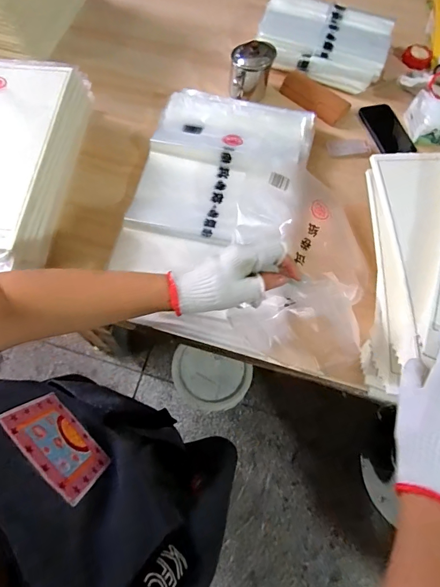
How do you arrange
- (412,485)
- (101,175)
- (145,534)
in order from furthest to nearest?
(101,175), (412,485), (145,534)

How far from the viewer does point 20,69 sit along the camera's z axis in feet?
2.083

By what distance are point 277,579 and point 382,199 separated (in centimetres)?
120.5

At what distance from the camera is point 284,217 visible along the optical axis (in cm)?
62.6

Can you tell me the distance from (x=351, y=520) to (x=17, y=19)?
164.2cm

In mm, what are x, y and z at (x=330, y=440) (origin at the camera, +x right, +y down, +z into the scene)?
(381, 500, 1334)

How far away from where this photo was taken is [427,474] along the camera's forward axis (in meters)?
0.321

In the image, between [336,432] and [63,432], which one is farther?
[336,432]

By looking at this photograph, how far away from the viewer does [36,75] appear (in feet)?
2.053

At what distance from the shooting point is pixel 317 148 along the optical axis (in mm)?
782

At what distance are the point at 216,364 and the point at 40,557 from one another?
1020 millimetres

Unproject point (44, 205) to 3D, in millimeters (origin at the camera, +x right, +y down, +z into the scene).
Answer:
(-281, -142, 572)

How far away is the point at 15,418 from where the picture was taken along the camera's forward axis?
27.4 centimetres

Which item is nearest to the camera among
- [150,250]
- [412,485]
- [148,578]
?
[148,578]

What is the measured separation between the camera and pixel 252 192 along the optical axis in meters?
0.644

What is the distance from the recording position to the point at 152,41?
85.9 centimetres

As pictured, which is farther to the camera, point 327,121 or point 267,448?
point 267,448

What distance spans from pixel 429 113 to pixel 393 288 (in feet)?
1.557

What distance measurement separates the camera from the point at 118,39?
34.02 inches

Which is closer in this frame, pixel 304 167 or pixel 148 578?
pixel 148 578

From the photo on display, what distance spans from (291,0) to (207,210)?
23.88 inches

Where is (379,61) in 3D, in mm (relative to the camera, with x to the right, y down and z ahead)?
(355, -522, 802)

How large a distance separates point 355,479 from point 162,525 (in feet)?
3.957
